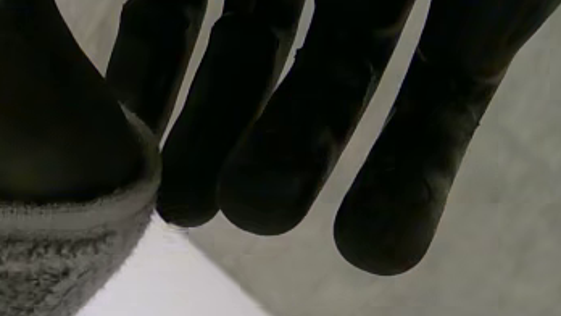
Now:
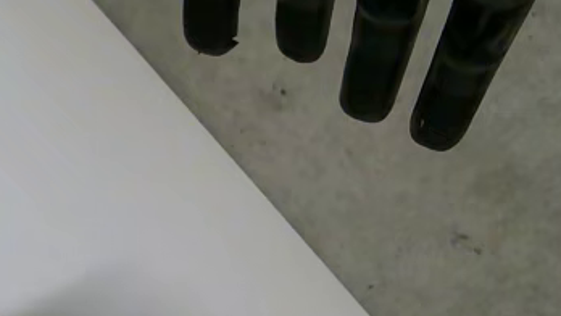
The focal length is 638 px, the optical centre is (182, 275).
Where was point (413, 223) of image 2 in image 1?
[323, 261]
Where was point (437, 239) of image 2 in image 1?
[343, 271]
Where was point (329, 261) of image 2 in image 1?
[261, 299]
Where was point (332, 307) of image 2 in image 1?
out of view
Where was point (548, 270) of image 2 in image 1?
[429, 286]
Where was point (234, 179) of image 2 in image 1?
[176, 240]
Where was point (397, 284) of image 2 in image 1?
[317, 311]
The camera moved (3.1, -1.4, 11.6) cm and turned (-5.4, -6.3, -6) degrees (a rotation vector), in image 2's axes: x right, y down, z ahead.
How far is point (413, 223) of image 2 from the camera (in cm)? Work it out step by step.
Same point in image 1: (323, 261)
Lens distortion: small
With the camera's turn undone = (323, 261) rotated by (5.4, 6.3, 6) degrees = (404, 218)
Parallax in x = 404 - 413 = -9 px, too small to triangulate
Estimated depth ≈ 56.1 cm
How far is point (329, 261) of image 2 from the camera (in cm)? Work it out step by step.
Same point in image 1: (261, 299)
Lens distortion: small
With the camera's turn undone = (261, 299) rotated by (5.4, 6.3, 6) degrees = (334, 251)
Parallax in y = 251 - 261 = -10 px
Pixels from centre = 251 - 275 = -24 px
Depth = (focal length × move down - pixels from centre × move ahead) / parallax = (638 × (-1.4) - (-24) × 11.6) / (-10) = (-893.2 - (-278.4)) / (-10) = -614.8 / (-10) = 61.5 cm
